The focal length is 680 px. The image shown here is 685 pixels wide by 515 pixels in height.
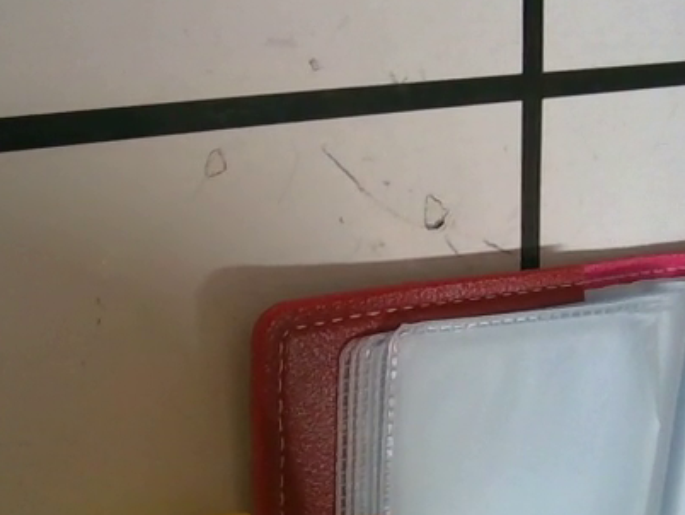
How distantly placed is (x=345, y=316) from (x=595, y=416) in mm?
54

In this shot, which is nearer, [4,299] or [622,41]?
[4,299]

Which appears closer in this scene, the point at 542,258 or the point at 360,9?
the point at 360,9

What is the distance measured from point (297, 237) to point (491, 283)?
0.033 metres

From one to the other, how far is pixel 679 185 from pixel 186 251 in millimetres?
90

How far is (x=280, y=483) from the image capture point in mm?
98

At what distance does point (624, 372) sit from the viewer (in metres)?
0.122

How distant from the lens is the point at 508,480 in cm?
11.5

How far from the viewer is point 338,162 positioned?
97 millimetres

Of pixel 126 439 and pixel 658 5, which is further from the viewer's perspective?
pixel 658 5

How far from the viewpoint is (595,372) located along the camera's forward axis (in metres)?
0.119

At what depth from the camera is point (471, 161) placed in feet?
0.350

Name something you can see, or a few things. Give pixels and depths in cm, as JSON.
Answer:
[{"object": "red card holder", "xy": [295, 401], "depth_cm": 9.7}]

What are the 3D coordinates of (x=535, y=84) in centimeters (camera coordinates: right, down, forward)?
(3.0, -2.7, 10.9)

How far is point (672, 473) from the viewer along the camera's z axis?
0.440 ft

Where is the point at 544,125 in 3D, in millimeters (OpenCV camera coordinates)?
(32, -21, 112)

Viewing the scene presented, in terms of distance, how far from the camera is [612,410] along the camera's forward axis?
0.123m

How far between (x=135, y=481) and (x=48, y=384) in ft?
0.063
